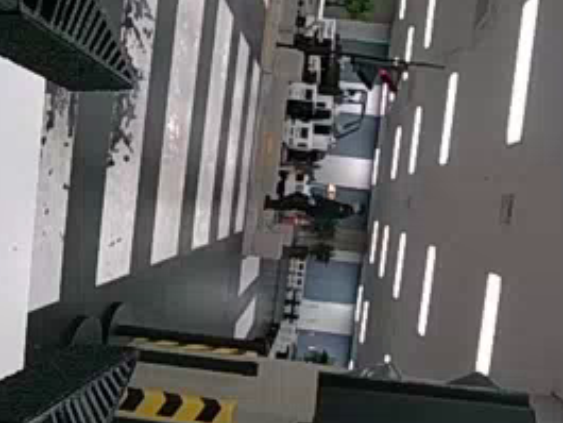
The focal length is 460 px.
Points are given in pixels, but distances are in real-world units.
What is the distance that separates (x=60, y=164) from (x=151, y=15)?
118.4 centimetres

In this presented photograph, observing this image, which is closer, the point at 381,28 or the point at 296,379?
the point at 296,379

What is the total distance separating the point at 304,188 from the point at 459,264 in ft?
15.264

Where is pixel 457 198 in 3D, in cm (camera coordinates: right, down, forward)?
(211.3, -15.2, 541.7)

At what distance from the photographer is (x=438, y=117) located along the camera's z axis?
22.493ft

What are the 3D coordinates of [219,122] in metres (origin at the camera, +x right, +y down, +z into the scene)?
(-0.589, -0.863, 4.509)

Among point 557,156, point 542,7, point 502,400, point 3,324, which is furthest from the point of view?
point 542,7

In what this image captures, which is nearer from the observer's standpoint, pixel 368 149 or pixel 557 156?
pixel 557 156

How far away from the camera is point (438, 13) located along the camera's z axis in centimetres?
756.8

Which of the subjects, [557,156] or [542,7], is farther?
[542,7]

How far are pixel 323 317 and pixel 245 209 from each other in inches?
346.66

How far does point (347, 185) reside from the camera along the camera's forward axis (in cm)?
1363.4

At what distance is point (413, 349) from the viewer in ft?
21.819

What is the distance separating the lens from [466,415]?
4.758 feet

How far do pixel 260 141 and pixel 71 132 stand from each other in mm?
4948

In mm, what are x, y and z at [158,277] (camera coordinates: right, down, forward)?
(-868, 468, 3311)

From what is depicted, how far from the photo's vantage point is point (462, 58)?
19.527 feet

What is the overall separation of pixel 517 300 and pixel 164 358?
106.06 inches

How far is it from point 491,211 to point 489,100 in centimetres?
123.9

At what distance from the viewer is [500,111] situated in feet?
14.356

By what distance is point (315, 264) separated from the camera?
47.381 feet

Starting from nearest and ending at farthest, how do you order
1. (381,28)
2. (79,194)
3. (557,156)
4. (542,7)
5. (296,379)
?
(79,194)
(296,379)
(557,156)
(542,7)
(381,28)

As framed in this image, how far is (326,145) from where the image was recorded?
10.015m
